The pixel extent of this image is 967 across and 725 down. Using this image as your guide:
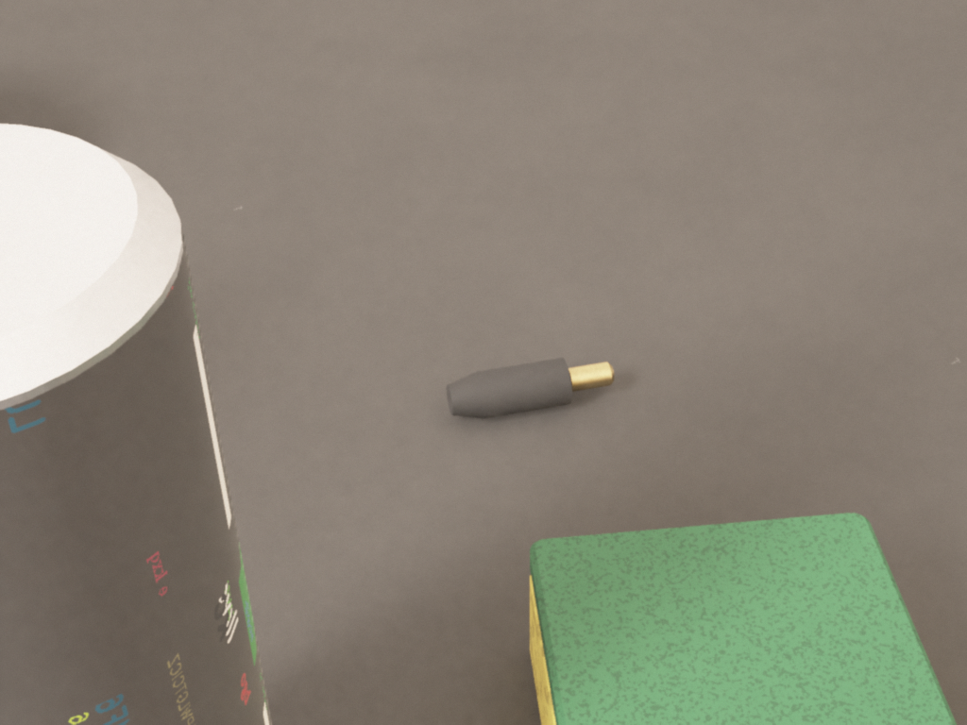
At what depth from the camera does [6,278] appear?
0.144 m

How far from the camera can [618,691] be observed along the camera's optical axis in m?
0.233

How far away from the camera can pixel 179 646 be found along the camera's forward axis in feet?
0.558

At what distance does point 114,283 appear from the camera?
14.5 cm

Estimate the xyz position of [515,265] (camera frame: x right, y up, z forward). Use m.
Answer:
(0.008, 0.025, 0.376)

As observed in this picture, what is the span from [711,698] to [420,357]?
13.8cm

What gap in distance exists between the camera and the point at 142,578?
160 millimetres

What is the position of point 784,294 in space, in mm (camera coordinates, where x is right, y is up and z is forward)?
(76, 17, 364)

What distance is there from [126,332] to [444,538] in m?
0.164

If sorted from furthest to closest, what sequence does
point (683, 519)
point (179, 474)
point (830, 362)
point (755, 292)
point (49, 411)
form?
1. point (755, 292)
2. point (830, 362)
3. point (683, 519)
4. point (179, 474)
5. point (49, 411)

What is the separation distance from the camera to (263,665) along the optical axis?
0.275 meters

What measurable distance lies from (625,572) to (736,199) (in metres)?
0.172

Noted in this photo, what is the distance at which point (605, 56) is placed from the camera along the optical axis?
0.465 meters

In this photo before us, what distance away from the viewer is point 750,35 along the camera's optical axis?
47.4cm

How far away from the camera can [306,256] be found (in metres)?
0.381

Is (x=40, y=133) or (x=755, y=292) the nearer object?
(x=40, y=133)

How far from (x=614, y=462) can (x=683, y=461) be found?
0.049 feet

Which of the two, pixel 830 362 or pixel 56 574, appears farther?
pixel 830 362

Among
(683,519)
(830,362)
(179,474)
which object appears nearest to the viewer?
(179,474)

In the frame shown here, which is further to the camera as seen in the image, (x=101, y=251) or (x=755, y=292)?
(x=755, y=292)

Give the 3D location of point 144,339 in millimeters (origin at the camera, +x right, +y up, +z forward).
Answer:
(-34, 2, 146)

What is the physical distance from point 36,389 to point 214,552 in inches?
1.66

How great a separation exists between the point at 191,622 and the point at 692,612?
0.337ft
